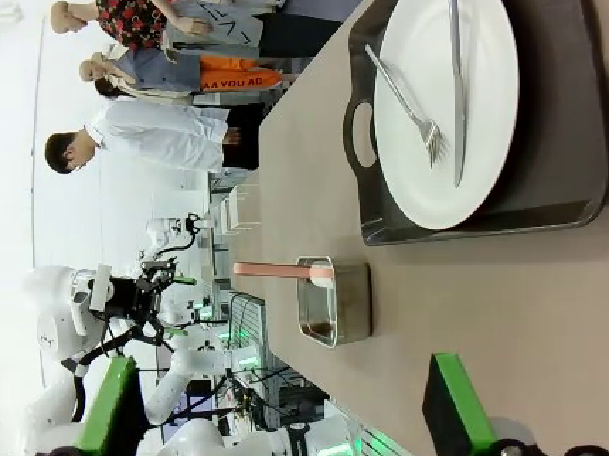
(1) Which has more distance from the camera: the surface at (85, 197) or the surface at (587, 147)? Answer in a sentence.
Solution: From the camera's viewpoint, the farther of the surface at (587, 147) and the surface at (85, 197) is the surface at (85, 197).
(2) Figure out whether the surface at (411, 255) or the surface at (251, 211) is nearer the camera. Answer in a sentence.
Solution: Out of the surface at (251, 211) and the surface at (411, 255), closest to the camera is the surface at (411, 255).
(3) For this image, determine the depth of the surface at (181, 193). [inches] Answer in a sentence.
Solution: Seen from the camera, the surface at (181, 193) lies at a depth of 171.9 inches.
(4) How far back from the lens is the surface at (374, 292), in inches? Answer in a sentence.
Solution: The z-distance from the camera to the surface at (374, 292) is 27.2 inches.
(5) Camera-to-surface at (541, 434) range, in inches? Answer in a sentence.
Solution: From the lens, the surface at (541, 434) is about 14.6 inches away.
